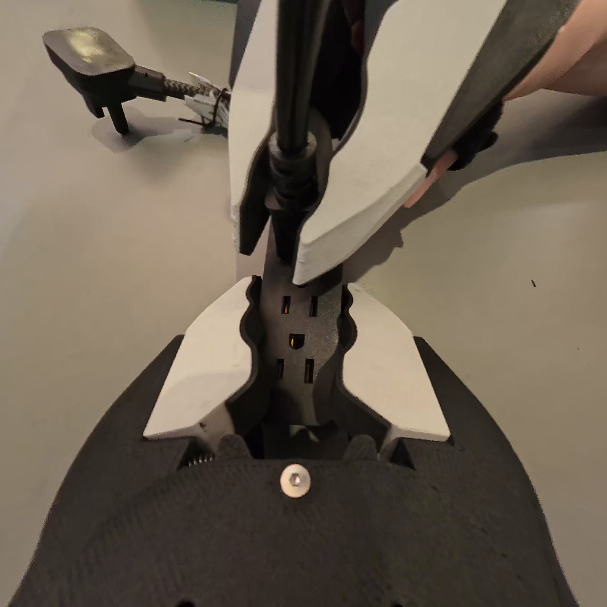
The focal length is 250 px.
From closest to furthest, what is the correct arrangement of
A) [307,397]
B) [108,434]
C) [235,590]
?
1. [235,590]
2. [108,434]
3. [307,397]

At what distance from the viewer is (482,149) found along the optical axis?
101 mm

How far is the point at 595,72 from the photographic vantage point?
0.449 feet

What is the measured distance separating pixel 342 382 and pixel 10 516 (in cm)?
17.4

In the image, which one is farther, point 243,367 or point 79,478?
point 243,367

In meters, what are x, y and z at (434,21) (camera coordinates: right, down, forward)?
(0.033, -0.070, 0.063)

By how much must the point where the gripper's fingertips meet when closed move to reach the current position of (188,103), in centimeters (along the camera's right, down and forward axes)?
(-7.3, -11.9, 1.8)

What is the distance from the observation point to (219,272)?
0.152 metres

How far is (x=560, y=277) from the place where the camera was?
6.04 inches

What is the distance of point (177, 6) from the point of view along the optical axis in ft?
0.684

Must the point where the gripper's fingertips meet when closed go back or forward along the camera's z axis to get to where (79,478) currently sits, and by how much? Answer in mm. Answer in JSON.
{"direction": "back", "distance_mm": 90}

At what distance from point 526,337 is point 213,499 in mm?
174

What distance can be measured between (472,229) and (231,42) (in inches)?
9.04

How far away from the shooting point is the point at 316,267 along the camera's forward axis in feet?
0.304

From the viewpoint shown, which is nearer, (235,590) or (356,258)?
(235,590)

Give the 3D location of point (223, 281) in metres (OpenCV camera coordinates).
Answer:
(-0.047, -0.013, 0.151)

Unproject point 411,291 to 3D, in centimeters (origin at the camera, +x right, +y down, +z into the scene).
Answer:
(6.4, -0.7, 15.1)

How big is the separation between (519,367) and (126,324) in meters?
0.219

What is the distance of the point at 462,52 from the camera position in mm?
62

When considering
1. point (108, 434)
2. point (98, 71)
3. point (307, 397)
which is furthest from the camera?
point (98, 71)

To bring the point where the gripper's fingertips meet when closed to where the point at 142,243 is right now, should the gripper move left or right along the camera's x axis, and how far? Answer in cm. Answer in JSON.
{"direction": "left", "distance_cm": 9.8}

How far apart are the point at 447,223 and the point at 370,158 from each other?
11.4cm

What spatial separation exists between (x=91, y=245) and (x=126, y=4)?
0.216m

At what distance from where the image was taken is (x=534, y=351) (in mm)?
142

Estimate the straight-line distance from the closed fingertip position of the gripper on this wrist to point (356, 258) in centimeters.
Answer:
4.0

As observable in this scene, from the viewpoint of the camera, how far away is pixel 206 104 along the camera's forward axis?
0.527 ft

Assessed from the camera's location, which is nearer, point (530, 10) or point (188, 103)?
point (530, 10)
